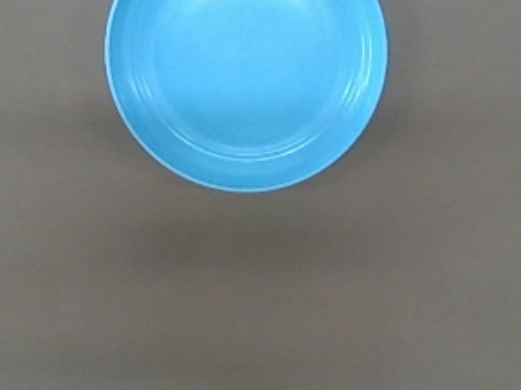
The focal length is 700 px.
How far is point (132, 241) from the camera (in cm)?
55.3
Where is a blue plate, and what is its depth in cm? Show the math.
Position in the image: (246, 53)
Edge pixels: (105, 50), (386, 50)
Apparent span = 386 - 105 = 281 px
Physical span ≈ 19.7 cm
Depth = focal length * physical span / apparent span = 700 * 19.7 / 281 = 49.1 cm
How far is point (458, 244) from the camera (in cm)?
54.9
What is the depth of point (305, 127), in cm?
51.9
